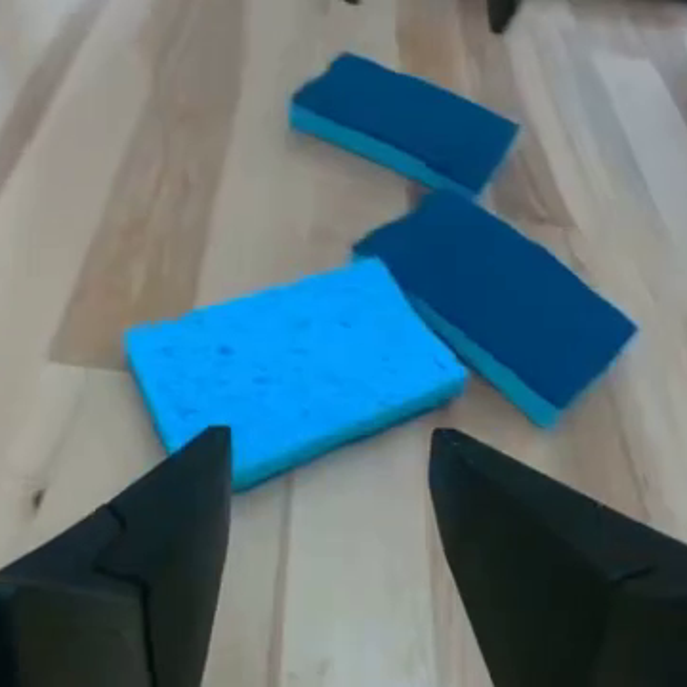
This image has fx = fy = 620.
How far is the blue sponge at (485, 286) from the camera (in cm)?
25.2
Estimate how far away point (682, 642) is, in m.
0.050
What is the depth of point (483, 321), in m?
0.243
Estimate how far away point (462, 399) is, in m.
0.238
